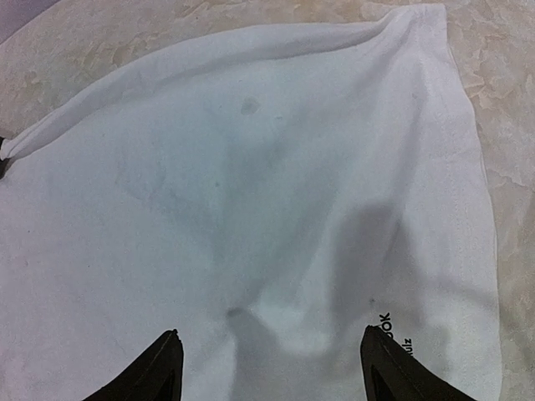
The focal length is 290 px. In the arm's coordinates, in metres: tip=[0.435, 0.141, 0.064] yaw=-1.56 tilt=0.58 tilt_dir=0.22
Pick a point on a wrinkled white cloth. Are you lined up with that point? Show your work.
Wrinkled white cloth: pixel (266, 191)
Going straight down, the gripper lands at: (285, 310)
Gap right in the picture ~ -0.009 m
Gap up in the picture ~ 0.065 m
Picture right, in the arm's axes = (cos(yaw), sin(yaw)) = (cos(-1.56), sin(-1.56)) = (0.011, -1.000)
Picture up, in the arm's axes = (-sin(yaw), cos(yaw)) = (1.000, 0.011)
Move = gap right * picture right + gap up * picture up = -0.009 * (0.011, -1.000) + 0.065 * (1.000, 0.011) = (0.065, 0.010) m
Target = tip + move = (0.435, 0.141) + (0.065, 0.010) = (0.500, 0.151) m
Length of the move = sqrt(0.065**2 + 0.010**2) = 0.066 m
Lined up (within 0.02 m)? 0.066 >= 0.02, so no
